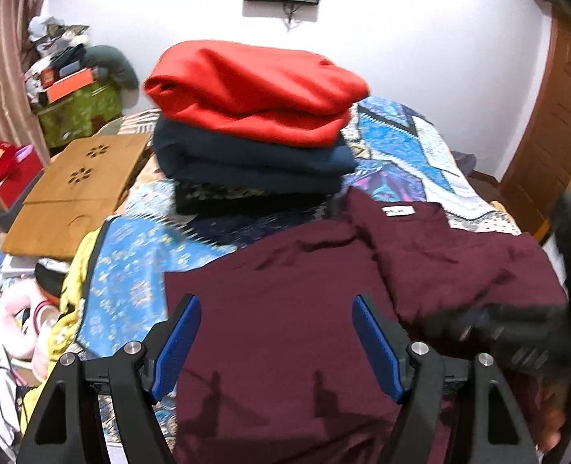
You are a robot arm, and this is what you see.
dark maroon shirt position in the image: 288,329
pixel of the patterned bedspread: 398,151
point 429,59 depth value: 108.6 centimeters
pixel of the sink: Not visible
